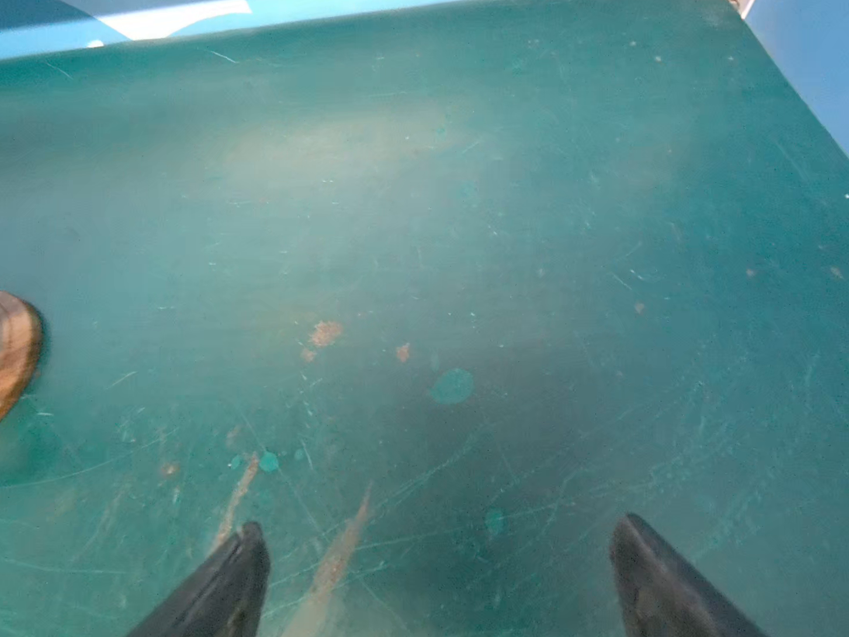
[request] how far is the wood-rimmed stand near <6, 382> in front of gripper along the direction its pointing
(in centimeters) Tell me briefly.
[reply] 9.7 cm forward.
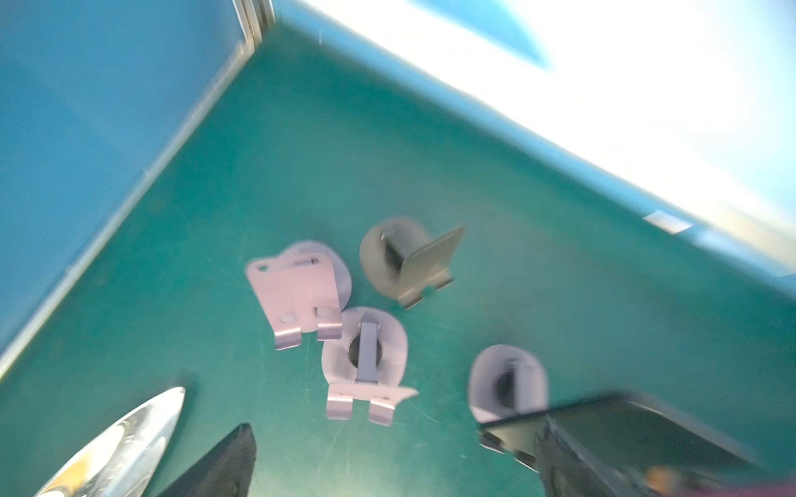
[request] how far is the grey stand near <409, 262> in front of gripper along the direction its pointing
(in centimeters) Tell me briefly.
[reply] 13.1 cm forward.
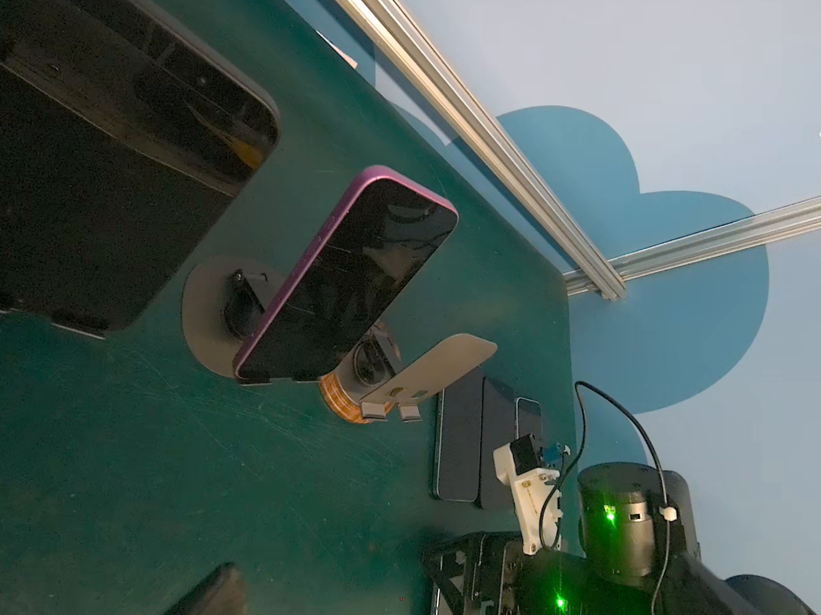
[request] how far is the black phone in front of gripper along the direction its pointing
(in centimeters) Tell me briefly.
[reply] 8.8 cm forward.
